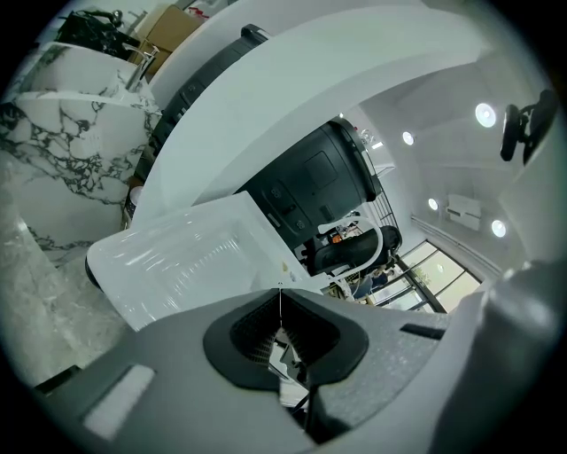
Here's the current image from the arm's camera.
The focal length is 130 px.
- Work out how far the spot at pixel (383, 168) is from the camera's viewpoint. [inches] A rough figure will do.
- 193 inches.
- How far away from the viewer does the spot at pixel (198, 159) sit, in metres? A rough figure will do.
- Close to 0.29 metres.
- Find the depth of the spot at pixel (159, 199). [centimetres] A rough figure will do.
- Around 35 centimetres.
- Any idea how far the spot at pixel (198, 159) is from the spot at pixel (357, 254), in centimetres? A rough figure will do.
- The distance is about 116 centimetres.
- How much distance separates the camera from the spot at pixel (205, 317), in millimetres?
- Around 62 millimetres.
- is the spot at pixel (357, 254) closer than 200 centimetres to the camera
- yes
